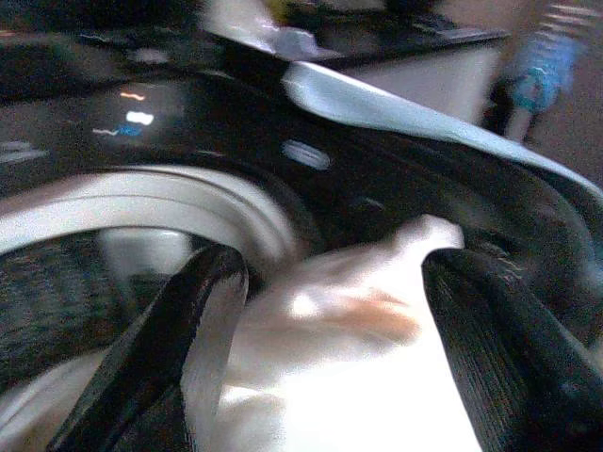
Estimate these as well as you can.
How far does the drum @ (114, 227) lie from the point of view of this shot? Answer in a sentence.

Its depth is about 48.3 cm.

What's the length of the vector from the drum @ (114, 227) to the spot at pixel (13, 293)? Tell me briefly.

Straight line: 14.3 cm.

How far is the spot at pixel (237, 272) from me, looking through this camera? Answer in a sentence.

The camera is 9.4 cm from the spot at pixel (237, 272).

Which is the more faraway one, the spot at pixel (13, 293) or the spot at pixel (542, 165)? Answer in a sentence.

My answer is the spot at pixel (13, 293).

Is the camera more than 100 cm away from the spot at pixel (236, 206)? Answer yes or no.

no

